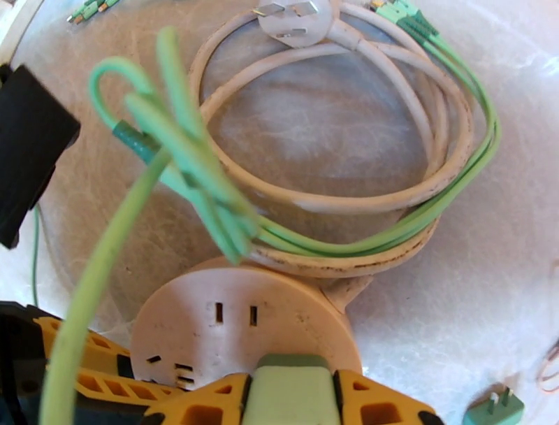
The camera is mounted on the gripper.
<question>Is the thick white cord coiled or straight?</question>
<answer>The thick white cord is coiled in loops.</answer>
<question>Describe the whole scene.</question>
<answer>A round, pinkish-white power strip sits on a pale, marbled surface with its thick cord coiled beside it. Green cables are looped over and around the cord, and a small green plug with metal prongs lies at the lower right. Yellow and black gripper parts are at the bottom, around a pale green block-shaped object, and a black object is at the left edge.</answer>
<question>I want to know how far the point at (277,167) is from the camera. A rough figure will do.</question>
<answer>Approximately 0.13 m</answer>
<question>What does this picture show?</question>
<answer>A yellow and black gripper is over a round, pale power strip, with coiled white and green cables around it on a light surface.</answer>
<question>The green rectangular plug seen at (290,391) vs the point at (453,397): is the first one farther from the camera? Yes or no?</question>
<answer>No</answer>
